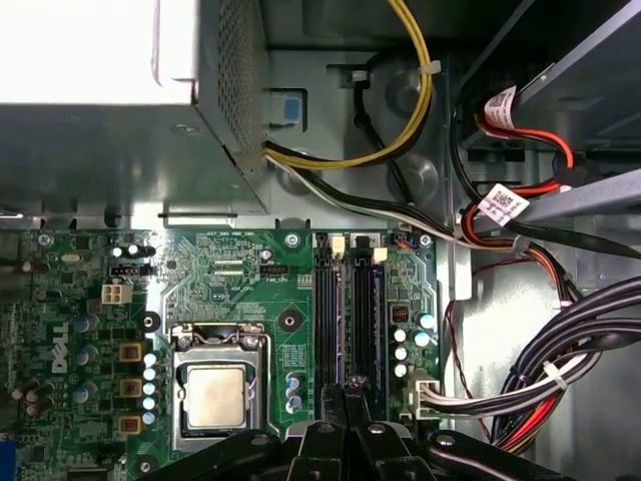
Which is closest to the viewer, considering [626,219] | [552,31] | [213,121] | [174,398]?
[213,121]

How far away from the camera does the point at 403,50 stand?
0.23 meters

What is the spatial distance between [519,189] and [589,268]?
50 millimetres

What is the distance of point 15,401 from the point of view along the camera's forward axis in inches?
8.02

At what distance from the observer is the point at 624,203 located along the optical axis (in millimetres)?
107

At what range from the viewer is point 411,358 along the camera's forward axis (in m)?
0.21

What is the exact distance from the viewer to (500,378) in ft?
0.76

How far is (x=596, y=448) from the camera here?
0.760 ft

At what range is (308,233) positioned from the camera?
21.7 centimetres

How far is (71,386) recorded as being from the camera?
20.7 cm

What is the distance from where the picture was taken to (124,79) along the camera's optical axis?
0.07 meters

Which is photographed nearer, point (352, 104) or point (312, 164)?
point (312, 164)

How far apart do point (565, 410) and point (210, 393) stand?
0.674 feet

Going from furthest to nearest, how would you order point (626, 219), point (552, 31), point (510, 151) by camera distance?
point (510, 151)
point (626, 219)
point (552, 31)

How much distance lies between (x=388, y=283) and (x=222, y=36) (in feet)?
0.49

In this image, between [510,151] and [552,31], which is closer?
[552,31]

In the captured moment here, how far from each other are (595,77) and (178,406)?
0.763ft

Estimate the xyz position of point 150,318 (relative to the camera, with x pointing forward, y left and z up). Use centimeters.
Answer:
(21.1, 9.0, -3.8)

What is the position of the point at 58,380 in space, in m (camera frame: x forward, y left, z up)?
(0.207, 0.138, -0.071)

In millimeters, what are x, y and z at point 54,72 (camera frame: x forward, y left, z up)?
(75, 51, 33)

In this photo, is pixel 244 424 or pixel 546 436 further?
pixel 546 436

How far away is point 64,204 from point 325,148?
0.14 m

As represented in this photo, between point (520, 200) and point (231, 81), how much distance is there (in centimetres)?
10.4
